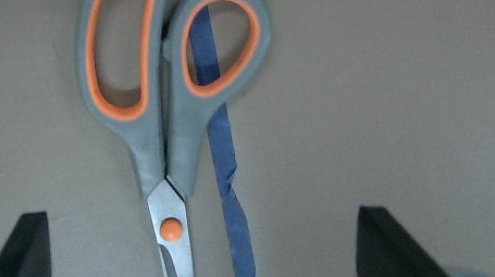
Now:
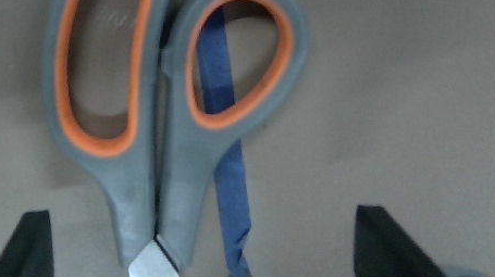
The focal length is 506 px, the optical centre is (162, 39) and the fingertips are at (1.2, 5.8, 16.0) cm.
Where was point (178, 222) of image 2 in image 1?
[182, 165]
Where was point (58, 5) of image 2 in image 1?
[85, 13]
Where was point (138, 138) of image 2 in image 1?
[149, 106]
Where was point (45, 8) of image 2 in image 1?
[75, 14]
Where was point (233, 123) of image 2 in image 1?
[218, 91]
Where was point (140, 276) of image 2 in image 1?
[156, 205]
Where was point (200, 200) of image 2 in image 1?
[197, 149]
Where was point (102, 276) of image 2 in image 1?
[128, 207]
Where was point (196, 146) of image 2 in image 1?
[192, 110]
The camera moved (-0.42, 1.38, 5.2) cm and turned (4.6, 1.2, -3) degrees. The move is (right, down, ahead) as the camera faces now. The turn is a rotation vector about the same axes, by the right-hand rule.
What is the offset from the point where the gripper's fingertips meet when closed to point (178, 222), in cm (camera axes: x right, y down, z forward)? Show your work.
Match in image 1: (182, 165)
Lens distortion: small
With the camera's turn undone = (182, 165) rotated by (-4.6, -1.2, 3) degrees = (164, 210)
Parallax in x = 164 - 178 = -14 px
Pixels from centre = 164 - 162 = 2 px
Depth = (focal length × move right - pixels from centre × move ahead) / parallax = (506 × (-0.42) - 2 × 5.2) / (-14) = (-212.52 - 10.4) / (-14) = -222.92 / (-14) = 15.9 cm
Right of the camera = (x - centre x) × depth / focal length = (178 - 162) × 15.9 / 506 = 0.5 cm
Down from the camera = (y - centre y) × depth / focal length = (222 - 39) × 15.9 / 506 = 5.8 cm
Offset = (right, down, depth) - fingertips = (0.5, 5.8, 15.9) - (1.2, 5.8, 16.0) = (-0.7, 0.0, -0.1) cm
Would closing now pinch that exact spot? yes
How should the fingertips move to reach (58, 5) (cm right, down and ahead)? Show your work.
Match in image 1: (85, 13)
Lens distortion: small
With the camera's turn undone = (85, 13) rotated by (-4.6, -1.2, 3) degrees = (75, 49)
Parallax in y = 49 - 5 = 44 px
Pixels from centre = 49 - 39 = 10 px
Depth = (focal length × move down - pixels from centre × move ahead) / parallax = (506 × 1.38 - 10 × 5.2) / 44 = (698.28 - 52) / 44 = 646.28 / 44 = 14.7 cm
Right of the camera = (x - centre x) × depth / focal length = (58 - 162) × 14.7 / 506 = -3.0 cm
Down from the camera = (y - centre y) × depth / focal length = (5 - 39) × 14.7 / 506 = -1.0 cm
Offset = (right, down, depth) - fingertips = (-3.0, -1.0, 14.7) - (1.2, 5.8, 16.0) = (-4.2, -6.8, -1.3) cm
Would closing now pinch that exact spot? no
